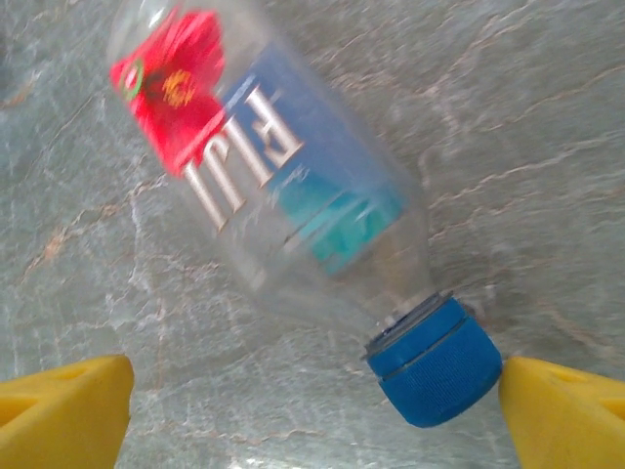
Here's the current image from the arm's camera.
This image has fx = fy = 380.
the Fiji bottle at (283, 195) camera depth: 9.5cm.
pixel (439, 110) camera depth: 13.4cm.
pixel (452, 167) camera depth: 13.1cm.
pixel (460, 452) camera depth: 12.3cm.
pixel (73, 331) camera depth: 19.5cm.
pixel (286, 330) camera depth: 14.9cm.
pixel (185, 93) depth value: 10.8cm.
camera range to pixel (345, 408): 13.8cm.
